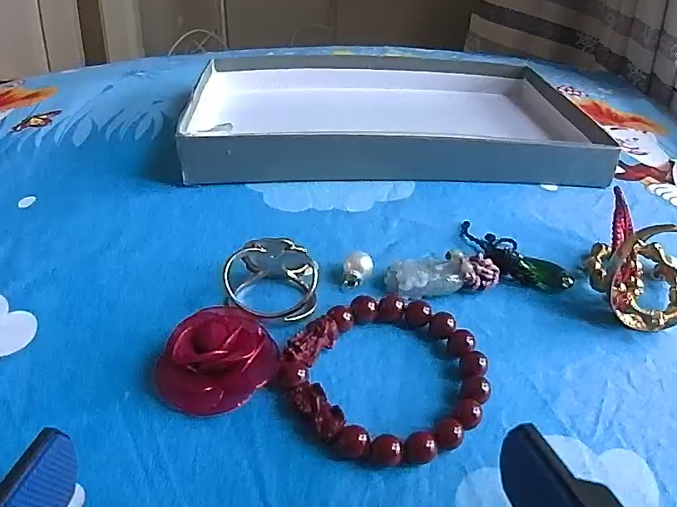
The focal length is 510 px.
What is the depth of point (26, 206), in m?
0.299
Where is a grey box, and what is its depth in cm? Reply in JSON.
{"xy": [284, 115], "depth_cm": 37.7}
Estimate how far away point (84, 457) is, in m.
0.171
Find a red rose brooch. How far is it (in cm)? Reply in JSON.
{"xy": [219, 356], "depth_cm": 18.0}
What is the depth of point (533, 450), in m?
0.094
